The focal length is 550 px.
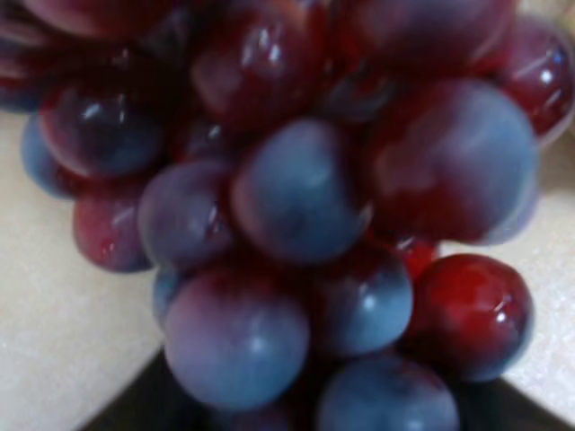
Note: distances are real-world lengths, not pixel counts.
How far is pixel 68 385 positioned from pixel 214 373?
87 millimetres

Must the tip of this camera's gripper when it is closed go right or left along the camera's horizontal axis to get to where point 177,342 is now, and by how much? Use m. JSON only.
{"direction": "left", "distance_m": 0.019}

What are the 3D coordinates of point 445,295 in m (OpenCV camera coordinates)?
(0.024, 0.012, 0.085)

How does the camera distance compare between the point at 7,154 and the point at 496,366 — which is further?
the point at 7,154

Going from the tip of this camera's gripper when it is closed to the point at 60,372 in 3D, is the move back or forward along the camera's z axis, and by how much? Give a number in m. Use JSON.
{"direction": "forward", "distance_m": 0.021}

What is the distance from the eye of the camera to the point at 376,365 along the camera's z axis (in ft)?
0.26

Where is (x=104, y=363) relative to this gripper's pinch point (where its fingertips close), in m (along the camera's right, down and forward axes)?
(-0.051, 0.009, 0.020)

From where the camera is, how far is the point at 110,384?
0.464 ft

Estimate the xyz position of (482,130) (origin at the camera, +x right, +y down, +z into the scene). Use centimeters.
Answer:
(2.3, -1.0, 6.5)

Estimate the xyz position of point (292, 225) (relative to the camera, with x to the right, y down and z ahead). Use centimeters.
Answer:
(0.0, 0.1, 7.1)

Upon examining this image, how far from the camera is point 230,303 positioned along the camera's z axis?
7.3 cm

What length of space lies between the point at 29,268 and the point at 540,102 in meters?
0.12

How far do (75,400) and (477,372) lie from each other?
105mm

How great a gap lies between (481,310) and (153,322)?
0.282 feet

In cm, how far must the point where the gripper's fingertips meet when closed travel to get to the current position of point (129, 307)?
4.8

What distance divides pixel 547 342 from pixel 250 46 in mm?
107

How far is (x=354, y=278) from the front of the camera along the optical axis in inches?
3.14

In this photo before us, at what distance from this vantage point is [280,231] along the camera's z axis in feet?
0.23

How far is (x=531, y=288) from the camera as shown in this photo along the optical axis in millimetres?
135

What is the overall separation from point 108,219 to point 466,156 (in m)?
0.07

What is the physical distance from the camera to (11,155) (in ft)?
0.44

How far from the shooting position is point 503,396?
0.08 m

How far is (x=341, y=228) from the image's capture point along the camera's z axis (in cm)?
7.3

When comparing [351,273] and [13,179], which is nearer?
[351,273]

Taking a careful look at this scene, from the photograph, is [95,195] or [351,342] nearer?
[351,342]

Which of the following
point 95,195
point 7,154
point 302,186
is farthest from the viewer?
point 7,154

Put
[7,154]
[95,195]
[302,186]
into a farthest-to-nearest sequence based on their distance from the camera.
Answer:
[7,154]
[95,195]
[302,186]
